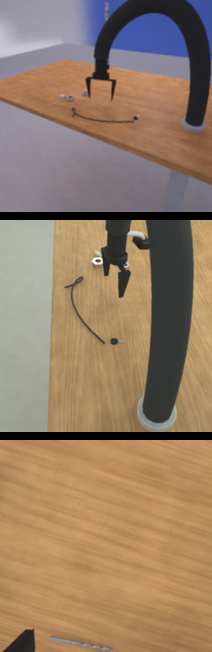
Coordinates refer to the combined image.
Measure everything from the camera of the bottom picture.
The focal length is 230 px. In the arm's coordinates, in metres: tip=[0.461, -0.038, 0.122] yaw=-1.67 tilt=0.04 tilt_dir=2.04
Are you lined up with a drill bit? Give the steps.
Drill bit: at (78, 643)
Spot straight below the gripper: (123, 609)
Error right in the image ~ -0.034 m
Error up in the image ~ -0.029 m
Image right, in the arm's axes = (cos(yaw), sin(yaw)) = (cos(-1.67), sin(-1.67)) = (-0.099, -0.995)
Image up, in the arm's axes = (-sin(yaw), cos(yaw)) = (0.995, -0.099)
Move = error right * image right + error up * image up = -0.034 * (-0.099, -0.995) + (-0.029) * (0.995, -0.099) = (-0.025, 0.037) m
Target = tip + move = (0.461, -0.038) + (-0.025, 0.037) = (0.436, -0.001) m
Length of the move = sqrt((-0.025)**2 + 0.037**2) = 0.045 m
Lined up (within 0.02 m)? 0.045 >= 0.02, so no
